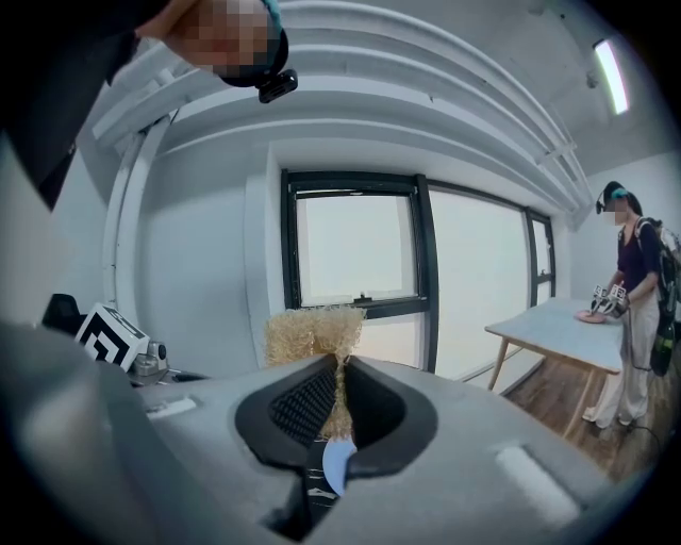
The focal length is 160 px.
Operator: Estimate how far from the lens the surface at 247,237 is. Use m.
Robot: 0.589 m
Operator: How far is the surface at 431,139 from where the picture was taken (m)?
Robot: 0.719 m
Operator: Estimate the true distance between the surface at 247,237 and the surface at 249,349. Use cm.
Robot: 47.4 cm
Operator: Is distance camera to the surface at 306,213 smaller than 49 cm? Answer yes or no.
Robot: No
